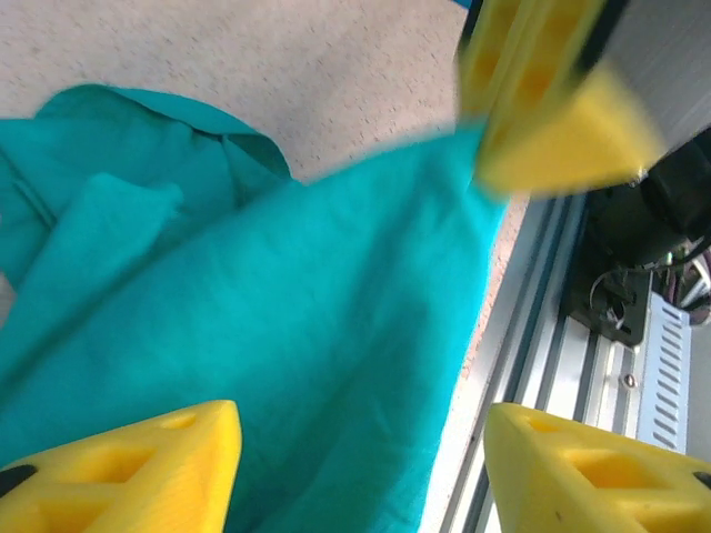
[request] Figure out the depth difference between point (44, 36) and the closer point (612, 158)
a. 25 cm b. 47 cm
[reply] a
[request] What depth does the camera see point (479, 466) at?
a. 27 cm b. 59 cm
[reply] a
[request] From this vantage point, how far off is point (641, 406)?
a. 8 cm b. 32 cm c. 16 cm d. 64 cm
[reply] b
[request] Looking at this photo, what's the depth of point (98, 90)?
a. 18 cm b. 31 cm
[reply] b
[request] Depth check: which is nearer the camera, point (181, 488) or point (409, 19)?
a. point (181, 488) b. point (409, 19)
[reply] a
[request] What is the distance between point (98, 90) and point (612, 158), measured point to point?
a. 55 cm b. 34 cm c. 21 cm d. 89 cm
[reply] b
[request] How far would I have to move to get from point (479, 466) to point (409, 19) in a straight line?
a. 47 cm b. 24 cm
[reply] a
